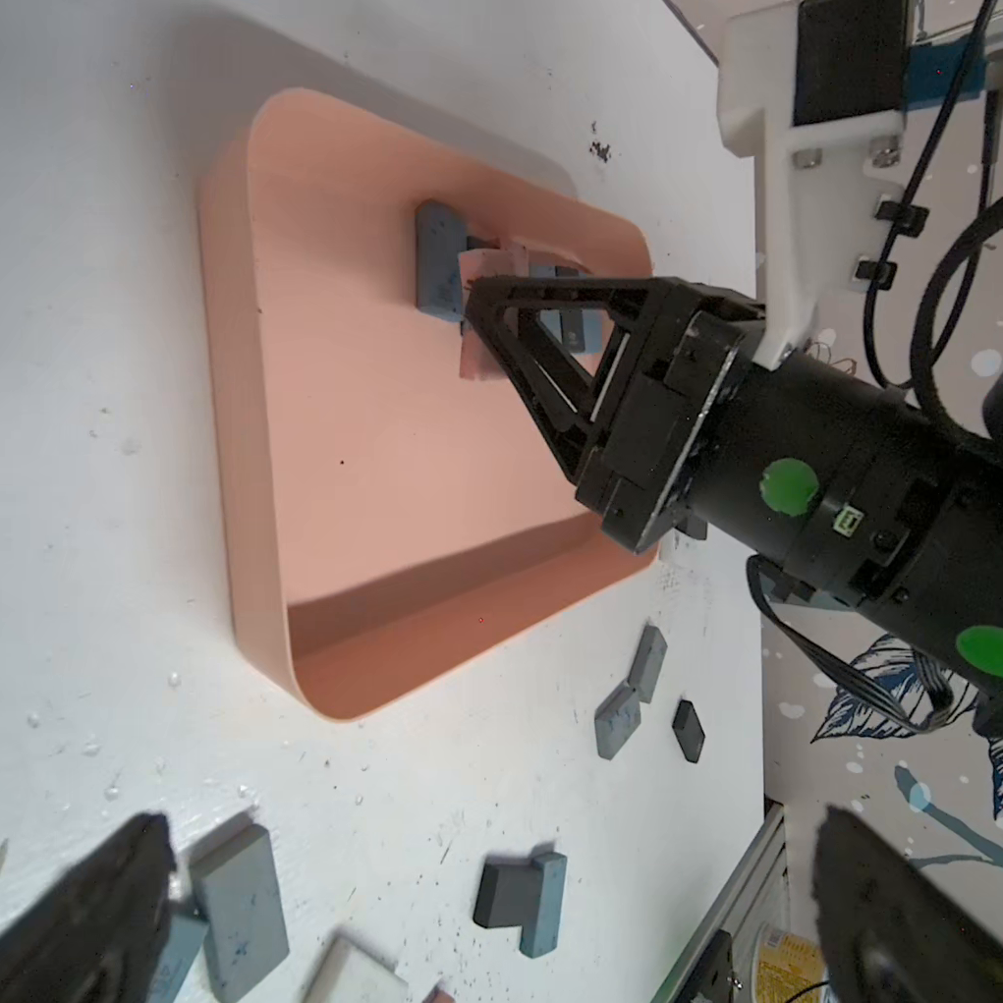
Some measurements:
- Does the blue-stained grey eraser at x=233, y=873 exceed the width that fits between gripper fingers opened to 2 in? Write 1 for yes and 0 for no.
- 0
- As the camera sees it, how much left or right, up or down, and forward or back does the white eraser at x=358, y=996 need to travel to get to the blue-stained grey eraser at x=233, y=873? Measure in inches.
- 1.3 in to the left / 2.7 in up / 1.6 in back
